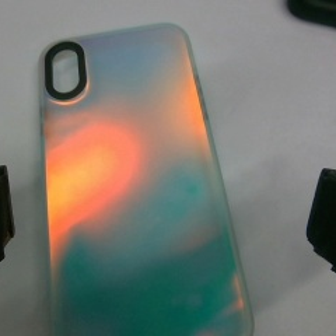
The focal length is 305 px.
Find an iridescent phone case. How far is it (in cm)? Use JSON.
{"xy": [143, 203], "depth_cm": 12.4}
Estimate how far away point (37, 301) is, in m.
0.12
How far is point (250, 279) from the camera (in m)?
0.12
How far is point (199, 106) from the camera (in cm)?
13.6
